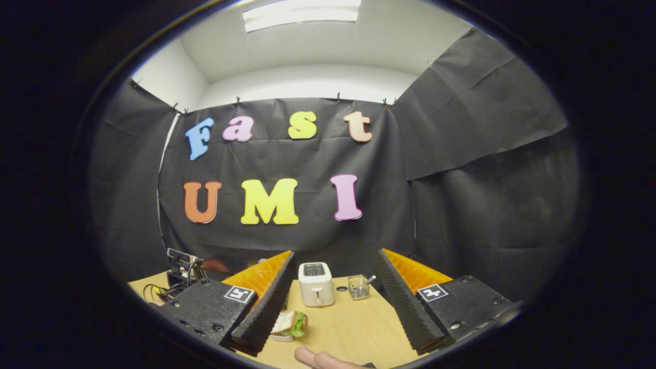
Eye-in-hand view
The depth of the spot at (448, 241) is 0.588 meters.
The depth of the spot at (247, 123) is 0.954 meters.
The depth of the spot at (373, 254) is 0.899 meters.
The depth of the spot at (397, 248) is 0.883 meters.
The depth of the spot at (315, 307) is 0.479 meters.
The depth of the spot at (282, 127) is 1.011 meters.
